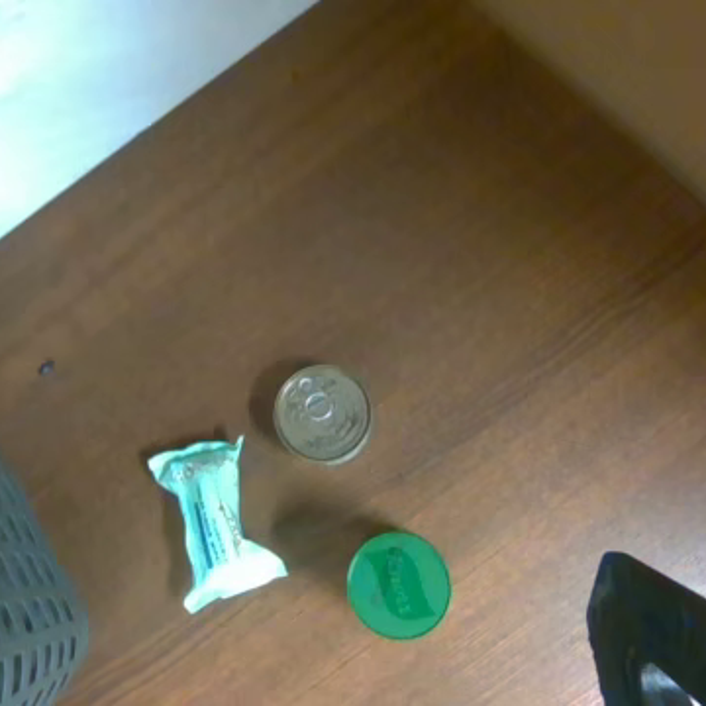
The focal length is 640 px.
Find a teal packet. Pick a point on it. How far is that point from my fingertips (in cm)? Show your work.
Where the fingertips would meet: pixel (269, 584), depth ≈ 9.5 cm
Teal packet: pixel (234, 565), depth ≈ 45.6 cm
Ahead = object depth − fingertip depth = 45.6 − 9.5 = 36.1 cm
Right of the fingertips ≈ -2.6 cm
Down from the fingertips ≈ 11.9 cm
Distance = √(ahead² + right² + down²) = √(36.1² + (-2.6)² + 11.9²) = 38.1 cm
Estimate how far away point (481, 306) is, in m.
0.526
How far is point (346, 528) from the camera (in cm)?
49.7
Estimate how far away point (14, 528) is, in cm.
47.8
